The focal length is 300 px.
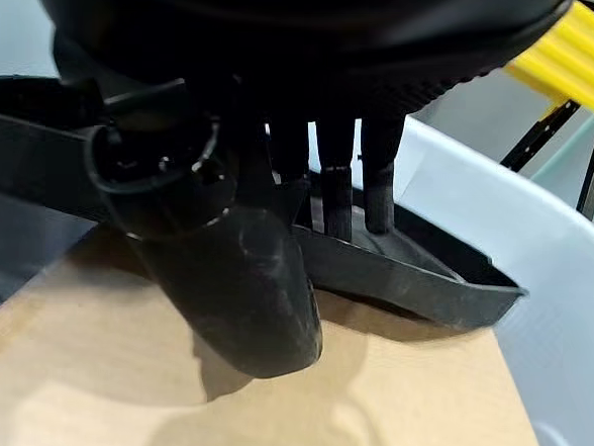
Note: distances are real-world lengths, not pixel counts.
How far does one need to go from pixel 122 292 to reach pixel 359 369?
100 mm

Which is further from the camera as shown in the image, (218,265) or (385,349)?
(385,349)

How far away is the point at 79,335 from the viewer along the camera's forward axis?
102 millimetres

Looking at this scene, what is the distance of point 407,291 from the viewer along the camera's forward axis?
137 mm

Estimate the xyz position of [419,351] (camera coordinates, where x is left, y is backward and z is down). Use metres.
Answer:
(-0.060, -0.146, 0.063)

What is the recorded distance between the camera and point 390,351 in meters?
0.141

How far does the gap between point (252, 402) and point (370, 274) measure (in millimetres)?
69

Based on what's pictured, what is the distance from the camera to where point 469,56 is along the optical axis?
0.171 ft

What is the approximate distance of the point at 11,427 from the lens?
0.081 meters

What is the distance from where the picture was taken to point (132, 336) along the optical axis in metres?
0.107

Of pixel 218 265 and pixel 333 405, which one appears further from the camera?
pixel 333 405

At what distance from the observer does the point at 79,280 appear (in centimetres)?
11.4

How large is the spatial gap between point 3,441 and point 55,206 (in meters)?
0.071

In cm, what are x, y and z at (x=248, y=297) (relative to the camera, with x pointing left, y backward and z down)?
(1.1, -6.8, 1.7)

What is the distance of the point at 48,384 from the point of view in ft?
0.296

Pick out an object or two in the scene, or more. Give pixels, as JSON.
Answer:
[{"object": "cardboard", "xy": [285, 416]}]

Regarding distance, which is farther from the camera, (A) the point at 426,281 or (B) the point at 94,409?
(A) the point at 426,281

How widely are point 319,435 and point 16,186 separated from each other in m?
0.138
